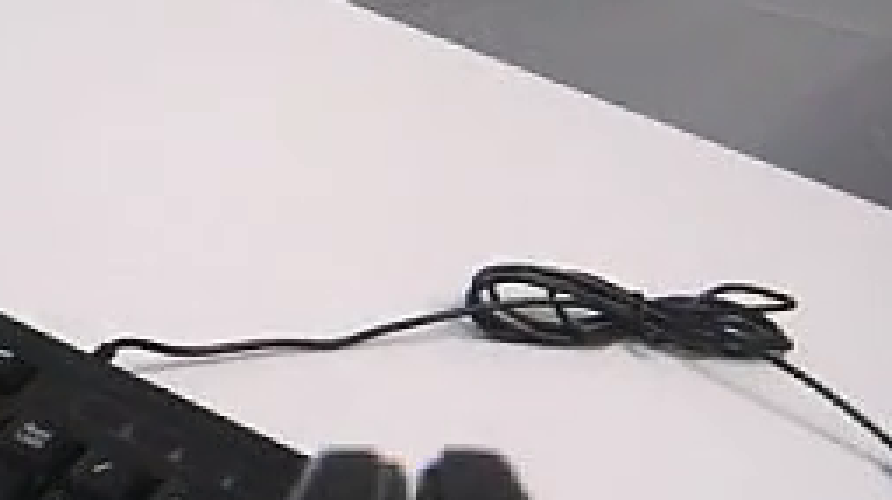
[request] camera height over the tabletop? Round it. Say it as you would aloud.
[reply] Twenty-eight centimetres
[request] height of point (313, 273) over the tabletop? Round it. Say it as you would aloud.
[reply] Zero centimetres
